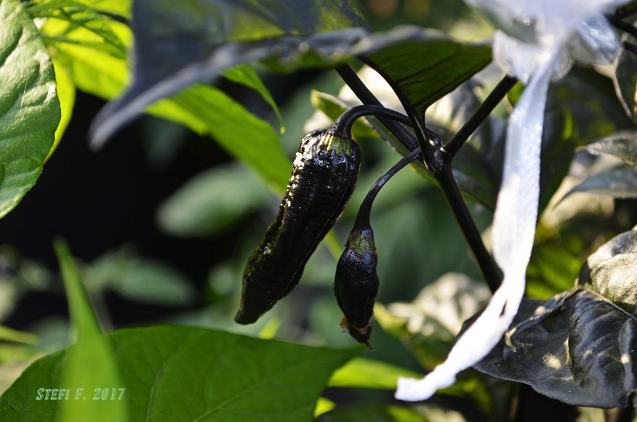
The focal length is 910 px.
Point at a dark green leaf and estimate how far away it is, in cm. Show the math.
Location: (428, 67)
Opposite edges: (378, 72), (490, 58)
Size in the image = sqrt((490 - 378)^2 + (72 - 58)^2) = 113 px
Physical size ≈ 2.1 cm
Depth = focal length * physical size / size in the image = 910 * 2.1 / 113 = 16.9 cm
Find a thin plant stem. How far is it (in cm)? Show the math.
Location: (468, 228)
Opposite edges: (443, 166), (496, 289)
Size in the image = sqrt((496 - 443)^2 + (289 - 166)^2) = 134 px
Physical size ≈ 2.8 cm
Depth = focal length * physical size / size in the image = 910 * 2.8 / 134 = 19.0 cm
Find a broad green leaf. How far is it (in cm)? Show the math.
Location: (187, 110)
Opposite edges: (50, 42), (290, 162)
Size in the image = sqrt((290 - 50)^2 + (162 - 42)^2) = 268 px
Physical size ≈ 7.1 cm
Depth = focal length * physical size / size in the image = 910 * 7.1 / 268 = 24.1 cm
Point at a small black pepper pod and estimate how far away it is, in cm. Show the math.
Location: (299, 220)
Opposite edges: (246, 323), (343, 135)
Size in the image = sqrt((343 - 246)^2 + (323 - 135)^2) = 212 px
Physical size ≈ 4.0 cm
Depth = focal length * physical size / size in the image = 910 * 4.0 / 212 = 17.2 cm
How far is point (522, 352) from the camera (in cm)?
18.6
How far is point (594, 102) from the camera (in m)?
0.278
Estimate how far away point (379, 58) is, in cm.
16.8
